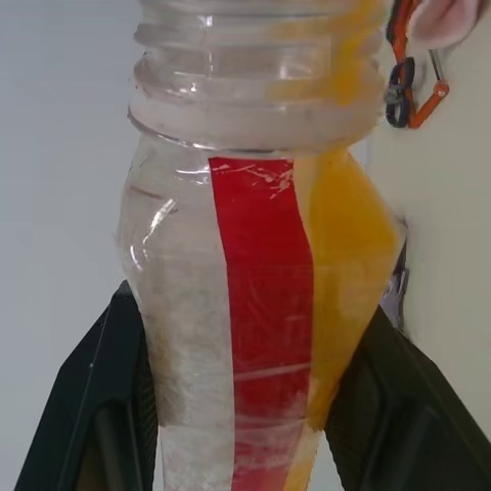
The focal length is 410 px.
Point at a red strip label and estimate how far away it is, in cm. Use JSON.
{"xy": [272, 270], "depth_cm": 5.6}
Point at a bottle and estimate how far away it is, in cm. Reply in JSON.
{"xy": [231, 174], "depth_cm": 6.1}
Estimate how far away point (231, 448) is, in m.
0.074
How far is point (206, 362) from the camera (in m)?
0.066
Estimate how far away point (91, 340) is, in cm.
6.9
